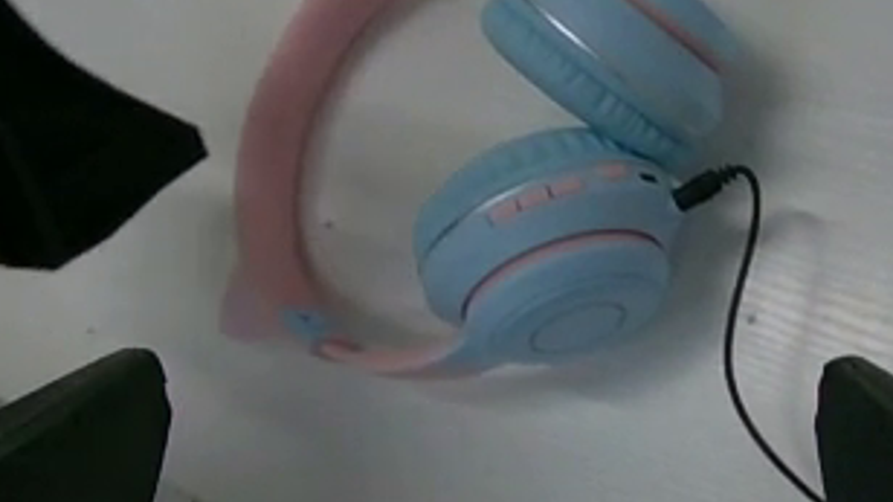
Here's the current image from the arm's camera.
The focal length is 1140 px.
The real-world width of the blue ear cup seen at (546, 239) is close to 8.5 centimeters.
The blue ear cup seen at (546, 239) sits 34.2 centimeters from the camera.
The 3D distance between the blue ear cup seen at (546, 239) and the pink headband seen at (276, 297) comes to 15.3 centimeters.
